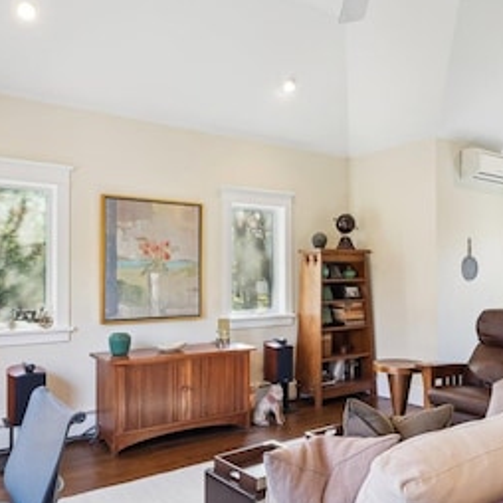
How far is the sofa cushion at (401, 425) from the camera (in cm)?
199.4
